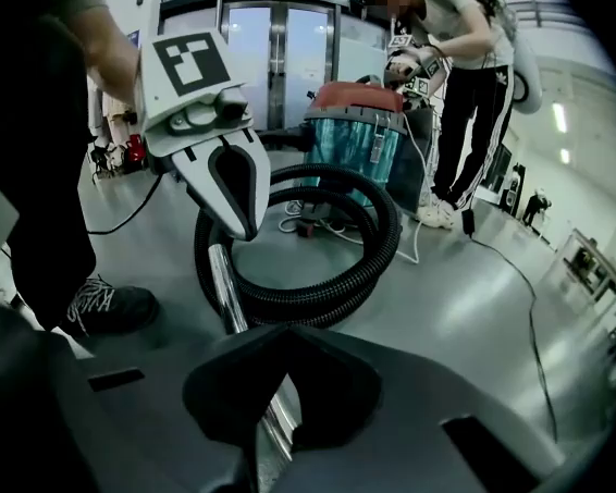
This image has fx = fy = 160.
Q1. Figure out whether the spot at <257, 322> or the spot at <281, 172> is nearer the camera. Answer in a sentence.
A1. When the spot at <281, 172> and the spot at <257, 322> are compared by distance to the camera, the closer is the spot at <257, 322>.

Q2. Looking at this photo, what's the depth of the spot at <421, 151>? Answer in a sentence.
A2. From the viewpoint of this photo, the spot at <421, 151> is 17.5 inches away.

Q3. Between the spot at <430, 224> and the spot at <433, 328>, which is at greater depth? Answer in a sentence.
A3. Depth comparison of the spot at <430, 224> and the spot at <433, 328>: the farther is the spot at <430, 224>.

